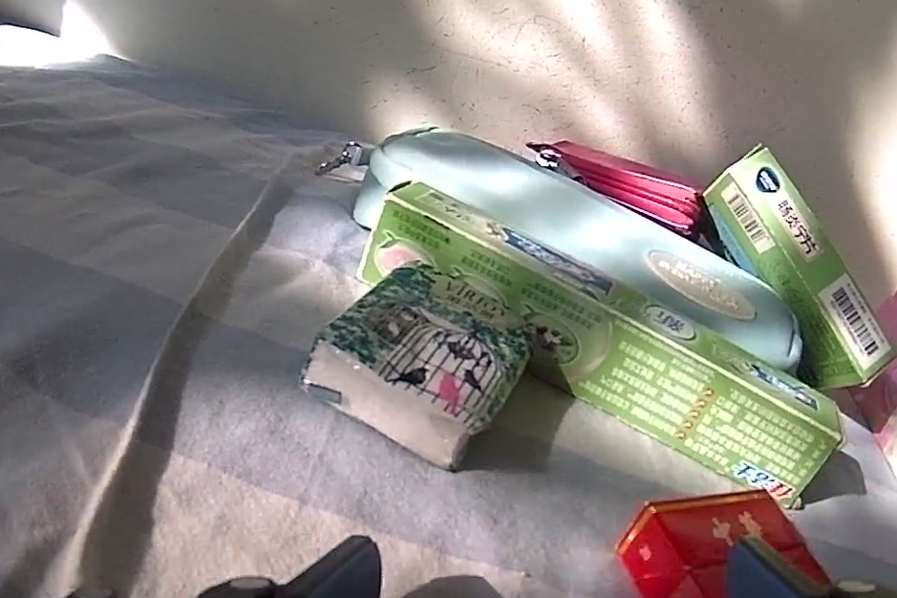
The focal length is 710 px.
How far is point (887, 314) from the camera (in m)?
0.409
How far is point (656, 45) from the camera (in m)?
0.390
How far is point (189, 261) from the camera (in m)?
0.238
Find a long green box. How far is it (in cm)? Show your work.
Position in the image: (608, 344)
Edges: (378, 221), (823, 460)
Apparent span = sqrt((823 - 378)^2 + (460 - 221)^2) = 505 px
Actual span ≈ 19.6 cm
Depth = focal length * actual span / apparent span = 710 * 19.6 / 505 = 27.6 cm
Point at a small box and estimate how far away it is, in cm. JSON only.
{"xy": [767, 227], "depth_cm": 32.3}
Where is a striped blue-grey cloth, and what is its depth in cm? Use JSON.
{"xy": [72, 284], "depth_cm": 19.9}
